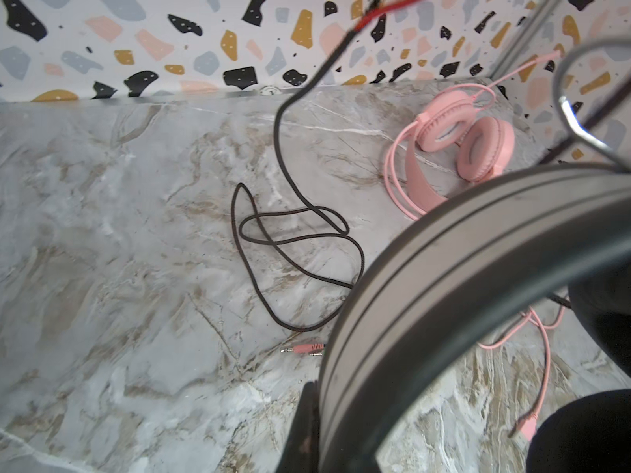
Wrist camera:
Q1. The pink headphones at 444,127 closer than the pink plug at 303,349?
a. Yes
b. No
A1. b.

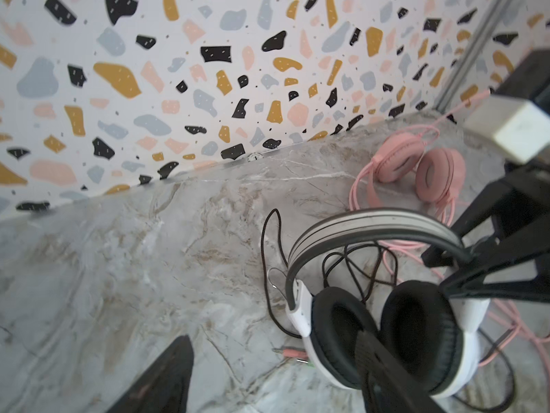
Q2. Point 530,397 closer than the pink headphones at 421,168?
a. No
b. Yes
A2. b.

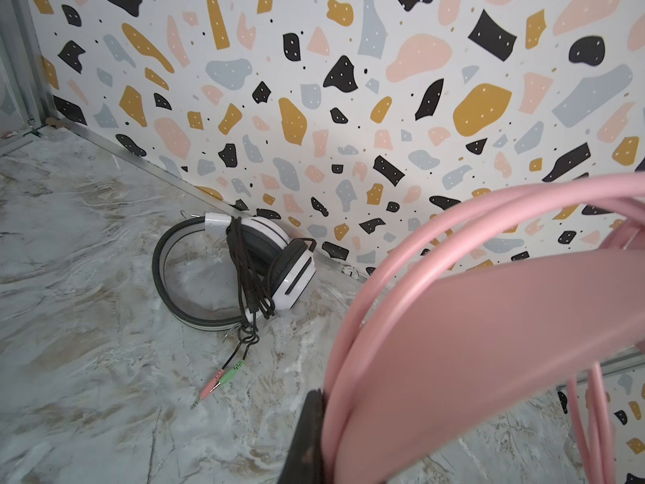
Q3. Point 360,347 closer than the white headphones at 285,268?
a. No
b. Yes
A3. b.

